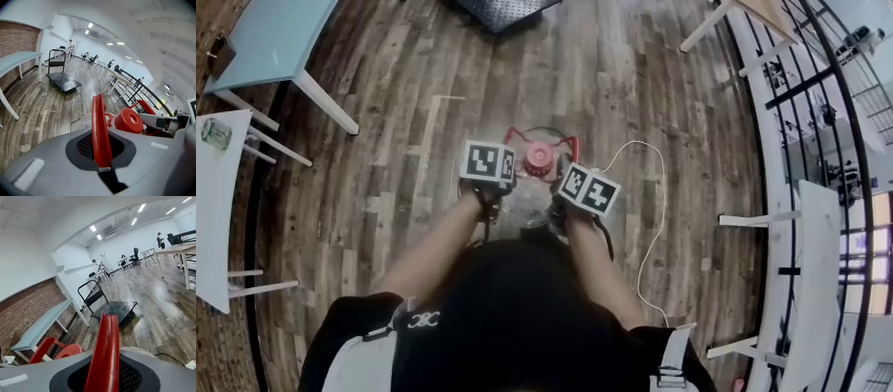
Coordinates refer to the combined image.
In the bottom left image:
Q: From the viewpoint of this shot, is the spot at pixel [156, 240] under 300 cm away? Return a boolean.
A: False
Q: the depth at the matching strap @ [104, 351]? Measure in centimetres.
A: Roughly 7 cm
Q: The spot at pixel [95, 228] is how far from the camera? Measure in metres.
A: Roughly 4.14 m
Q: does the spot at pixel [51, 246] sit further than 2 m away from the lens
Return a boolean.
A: True
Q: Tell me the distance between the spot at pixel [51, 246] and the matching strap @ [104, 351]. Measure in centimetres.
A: Roughly 312 cm
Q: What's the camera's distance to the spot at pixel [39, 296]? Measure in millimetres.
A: Roughly 1953 mm
